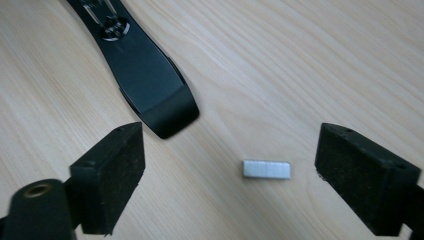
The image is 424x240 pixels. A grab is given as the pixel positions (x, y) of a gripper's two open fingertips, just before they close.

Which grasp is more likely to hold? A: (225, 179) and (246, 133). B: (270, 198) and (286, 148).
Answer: B

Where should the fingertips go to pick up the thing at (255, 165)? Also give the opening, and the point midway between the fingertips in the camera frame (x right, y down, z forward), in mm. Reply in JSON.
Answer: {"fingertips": [[264, 147], [265, 193]], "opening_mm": 35, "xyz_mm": [41, 39, 168]}

